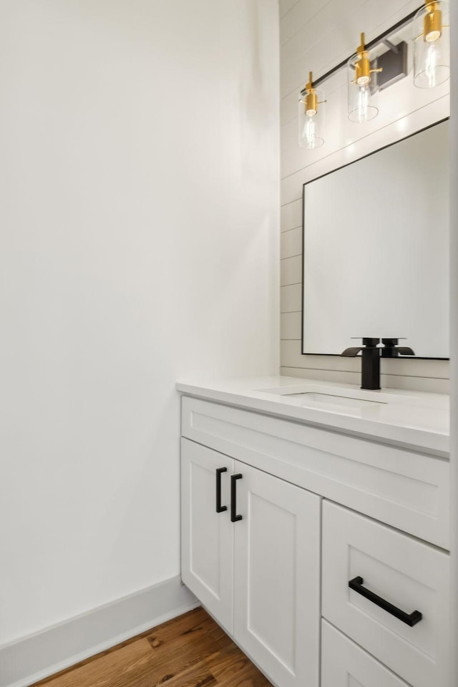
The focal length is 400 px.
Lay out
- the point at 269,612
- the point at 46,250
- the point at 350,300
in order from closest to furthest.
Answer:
the point at 269,612
the point at 46,250
the point at 350,300

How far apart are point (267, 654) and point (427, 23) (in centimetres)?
177

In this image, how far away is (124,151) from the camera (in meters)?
1.38

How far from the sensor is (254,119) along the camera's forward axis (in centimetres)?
174

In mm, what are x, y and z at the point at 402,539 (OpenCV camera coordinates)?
(309, 349, 718)

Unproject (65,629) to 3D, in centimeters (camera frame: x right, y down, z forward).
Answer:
(-51, 89, 125)

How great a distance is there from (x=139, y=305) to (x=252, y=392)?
1.74 ft

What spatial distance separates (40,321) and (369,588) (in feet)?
3.61

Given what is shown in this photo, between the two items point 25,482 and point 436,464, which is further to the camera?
point 25,482

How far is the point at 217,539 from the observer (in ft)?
4.15

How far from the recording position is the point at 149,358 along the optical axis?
4.72 feet

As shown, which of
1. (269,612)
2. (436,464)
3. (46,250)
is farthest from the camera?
(46,250)

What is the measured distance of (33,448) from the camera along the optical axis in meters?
1.22

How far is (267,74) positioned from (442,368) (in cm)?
148

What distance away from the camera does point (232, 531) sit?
119cm

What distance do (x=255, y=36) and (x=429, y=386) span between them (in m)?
1.63

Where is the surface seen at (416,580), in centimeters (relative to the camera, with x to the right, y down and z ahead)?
(32, 41, 69)

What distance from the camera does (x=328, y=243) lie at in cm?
158

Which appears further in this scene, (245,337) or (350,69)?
(245,337)

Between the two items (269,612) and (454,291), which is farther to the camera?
(269,612)

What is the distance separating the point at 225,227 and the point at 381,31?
0.83 m

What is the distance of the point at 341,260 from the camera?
1.52 m

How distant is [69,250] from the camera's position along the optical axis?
50.2 inches
